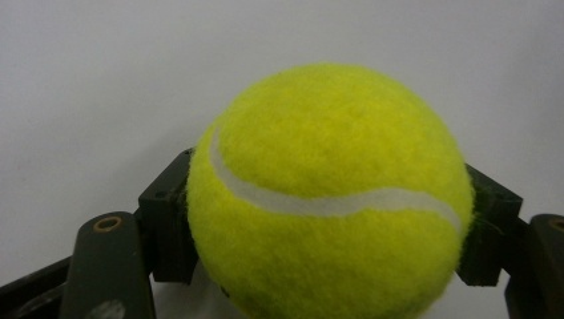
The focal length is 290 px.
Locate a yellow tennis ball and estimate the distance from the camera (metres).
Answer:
(331,193), 0.050 metres

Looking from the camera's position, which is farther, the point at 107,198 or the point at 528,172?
the point at 528,172

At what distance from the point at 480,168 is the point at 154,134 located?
146mm

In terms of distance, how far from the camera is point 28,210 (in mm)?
98

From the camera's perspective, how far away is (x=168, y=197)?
0.234 feet

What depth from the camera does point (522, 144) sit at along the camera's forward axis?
0.143 meters

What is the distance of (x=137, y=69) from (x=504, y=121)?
18.4 cm

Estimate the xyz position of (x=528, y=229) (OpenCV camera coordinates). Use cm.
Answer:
(6.0, 1.7, 7.0)

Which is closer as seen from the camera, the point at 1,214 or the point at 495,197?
the point at 495,197

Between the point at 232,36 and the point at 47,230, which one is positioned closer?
the point at 47,230

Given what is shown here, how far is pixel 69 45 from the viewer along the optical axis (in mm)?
132

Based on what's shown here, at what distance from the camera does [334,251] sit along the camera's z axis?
0.049m

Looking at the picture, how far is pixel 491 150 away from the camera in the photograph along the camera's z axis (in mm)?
139

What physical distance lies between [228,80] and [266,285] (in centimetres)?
10.5

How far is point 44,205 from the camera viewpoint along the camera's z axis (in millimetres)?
100

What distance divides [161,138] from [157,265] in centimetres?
5.9

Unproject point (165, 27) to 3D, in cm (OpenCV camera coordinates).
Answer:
(-5.9, -6.7, 14.5)

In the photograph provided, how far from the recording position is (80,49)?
13.2 centimetres
